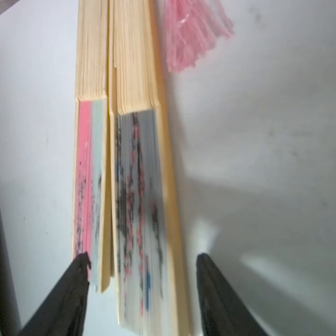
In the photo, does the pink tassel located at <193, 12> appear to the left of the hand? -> No.
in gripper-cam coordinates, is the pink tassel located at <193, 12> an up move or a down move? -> Up.
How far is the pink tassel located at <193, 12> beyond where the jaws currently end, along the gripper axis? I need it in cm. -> Around 5.5 centimetres.
